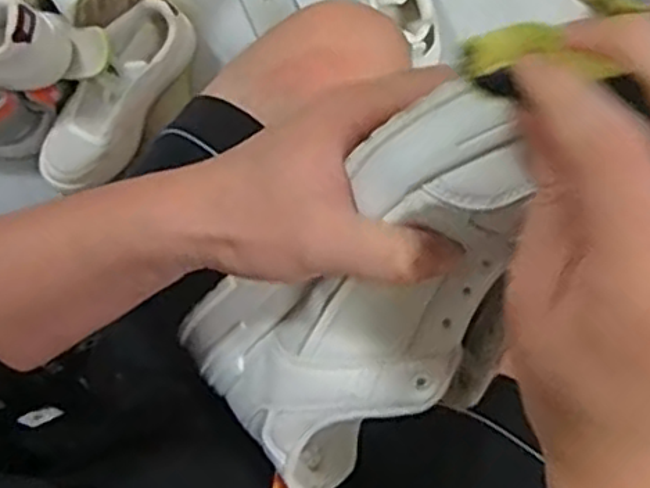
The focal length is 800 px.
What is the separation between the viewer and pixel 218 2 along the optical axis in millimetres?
1011

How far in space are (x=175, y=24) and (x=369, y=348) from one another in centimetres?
66.9

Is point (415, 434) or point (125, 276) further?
point (415, 434)

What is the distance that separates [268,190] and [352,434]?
177mm

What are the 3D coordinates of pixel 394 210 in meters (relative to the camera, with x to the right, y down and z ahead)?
(0.026, -0.013, 0.293)

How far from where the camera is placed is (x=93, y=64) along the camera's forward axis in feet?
2.865

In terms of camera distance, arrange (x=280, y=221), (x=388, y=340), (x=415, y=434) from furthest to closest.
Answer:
1. (x=415, y=434)
2. (x=388, y=340)
3. (x=280, y=221)

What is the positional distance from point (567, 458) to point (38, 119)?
2.690 ft

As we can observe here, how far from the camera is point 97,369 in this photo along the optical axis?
426 mm

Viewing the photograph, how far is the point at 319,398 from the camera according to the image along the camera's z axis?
14.50 inches

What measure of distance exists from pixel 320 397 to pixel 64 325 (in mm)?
119

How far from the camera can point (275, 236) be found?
0.999 ft

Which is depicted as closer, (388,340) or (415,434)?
(388,340)

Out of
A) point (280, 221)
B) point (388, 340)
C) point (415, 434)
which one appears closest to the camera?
point (280, 221)

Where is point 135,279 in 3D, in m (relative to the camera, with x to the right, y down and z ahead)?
(-0.081, 0.014, 0.348)

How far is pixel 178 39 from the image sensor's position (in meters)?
0.927

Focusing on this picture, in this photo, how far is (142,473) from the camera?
44.8 cm

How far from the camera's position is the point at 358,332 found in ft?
1.126

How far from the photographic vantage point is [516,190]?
10.46 inches

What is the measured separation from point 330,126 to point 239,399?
153 millimetres

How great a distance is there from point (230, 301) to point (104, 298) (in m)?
0.056

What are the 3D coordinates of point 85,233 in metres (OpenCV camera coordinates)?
(-0.098, -0.005, 0.333)
